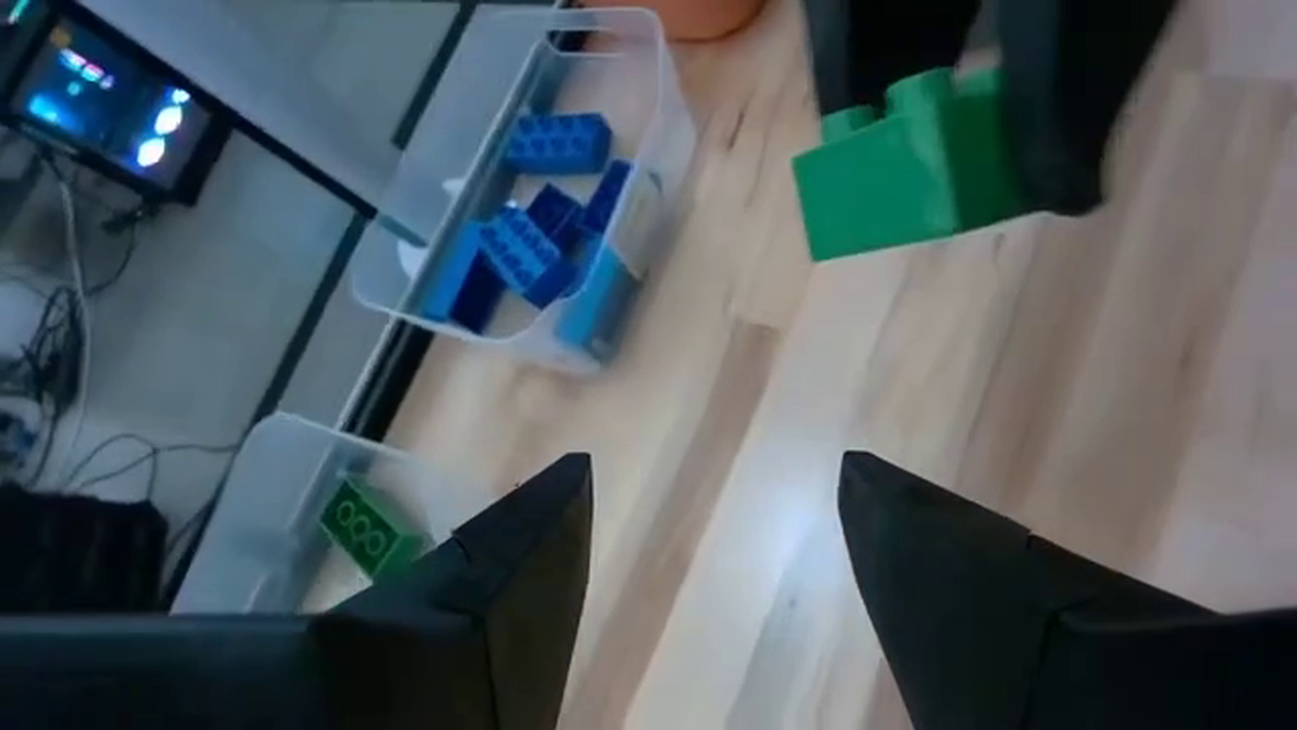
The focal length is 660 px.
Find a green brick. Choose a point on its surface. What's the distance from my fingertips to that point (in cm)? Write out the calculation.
Where the fingertips would meet: at (715, 486), depth ~ 11.0 cm
Green brick: at (367, 526), depth ~ 38.1 cm
Forward = object depth - fingertip depth = 38.1 - 11.0 = 27.1 cm
Right of the fingertips ~ -17.7 cm
Down from the fingertips ~ 7.1 cm
Distance = sqrt(forward**2 + right**2 + down**2) = sqrt(27.1**2 + (-17.7)**2 + 7.1**2) = 33.1 cm
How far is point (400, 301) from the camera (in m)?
0.420
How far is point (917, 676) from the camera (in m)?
0.082
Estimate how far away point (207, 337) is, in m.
2.008
